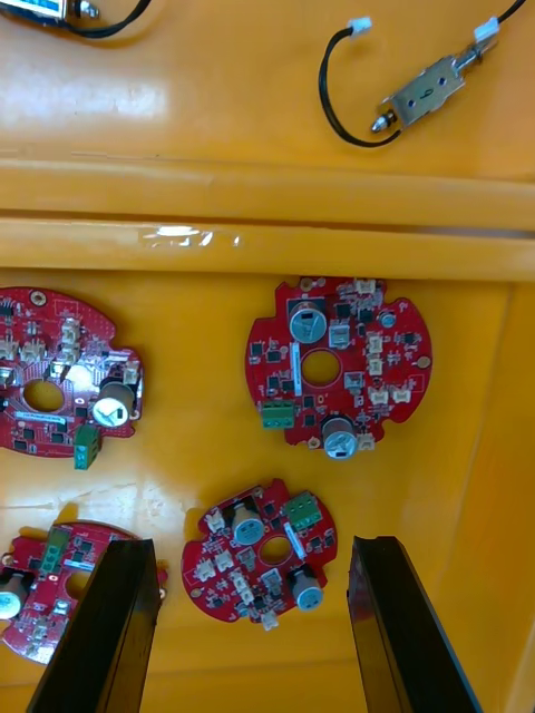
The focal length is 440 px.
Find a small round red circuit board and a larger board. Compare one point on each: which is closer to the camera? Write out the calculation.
Small round red circuit board: at (259, 550), depth ≈ 24.6 cm
Larger board: at (339, 363), depth ≈ 21.8 cm
Depths: 21.8 < 24.6
Answer: larger board
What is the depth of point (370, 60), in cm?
18.2
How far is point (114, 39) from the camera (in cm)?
17.0
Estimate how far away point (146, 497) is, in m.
0.238
